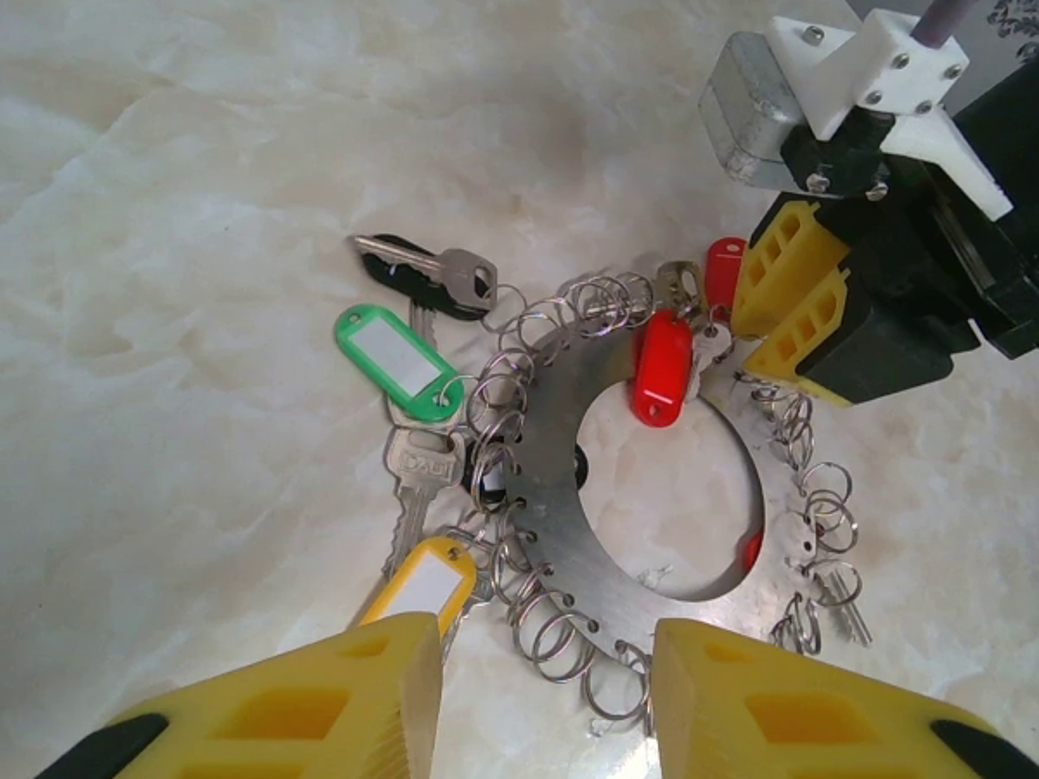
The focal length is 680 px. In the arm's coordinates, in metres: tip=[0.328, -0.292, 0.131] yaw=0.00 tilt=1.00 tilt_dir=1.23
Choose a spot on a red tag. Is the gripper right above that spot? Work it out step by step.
Red tag: at (667, 343)
Going straight down, the gripper lands at: (354, 690)
Offset right in the image ≈ 0.103 m
Offset up in the image ≈ 0.130 m
Image right, in the arm's axes = (cos(yaw), sin(yaw)) = (cos(0.00), sin(0.00)) = (1.000, 0.000)
Image up, in the arm's axes = (-sin(yaw), cos(yaw)) = (0.000, 1.000)
Move = offset right × image right + offset up × image up = 0.103 × (1.000, 0.000) + 0.130 × (0.000, 1.000) = (0.103, 0.130) m
New position = tip + move = (0.328, -0.292) + (0.103, 0.130) = (0.431, -0.162) m
Distance to move = √(0.103² + 0.130²) = 0.166 m
Lined up (within 0.02 m)? 0.166 ≥ 0.02, so no
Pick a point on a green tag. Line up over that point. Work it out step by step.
Green tag: at (374, 338)
Going straight down, the gripper lands at: (354, 690)
Offset right in the image ≈ -0.009 m (measured in the arm's xy plane; from this camera angle, the point appears right of the landing spot)
Offset up in the image ≈ 0.106 m
Image right, in the arm's axes = (cos(yaw), sin(yaw)) = (cos(0.00), sin(0.00)) = (1.000, 0.000)
Image up, in the arm's axes = (-sin(yaw), cos(yaw)) = (0.000, 1.000)
Move = offset right × image right + offset up × image up = -0.009 × (1.000, 0.000) + 0.106 × (0.000, 1.000) = (-0.009, 0.106) m
New position = tip + move = (0.328, -0.292) + (-0.009, 0.106) = (0.319, -0.186) m
Distance to move = √((-0.009)² + 0.106²) = 0.106 m
Lined up to begin with (within 0.02 m)? 0.106 ≥ 0.02, so no
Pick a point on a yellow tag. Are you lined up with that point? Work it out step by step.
Yellow tag: at (437, 577)
Going straight down, the gripper lands at: (354, 690)
Offset right in the image ≈ 0.019 m
Offset up in the image ≈ 0.032 m
Image right, in the arm's axes = (cos(yaw), sin(yaw)) = (cos(0.00), sin(0.00)) = (1.000, 0.000)
Image up, in the arm's axes = (-sin(yaw), cos(yaw)) = (0.000, 1.000)
Move = offset right × image right + offset up × image up = 0.019 × (1.000, 0.000) + 0.032 × (0.000, 1.000) = (0.019, 0.032) m
New position = tip + move = (0.328, -0.292) + (0.019, 0.032) = (0.347, -0.260) m
Distance to move = √(0.019² + 0.032²) = 0.037 m
Lined up (within 0.02 m)? 0.037 ≥ 0.02, so no
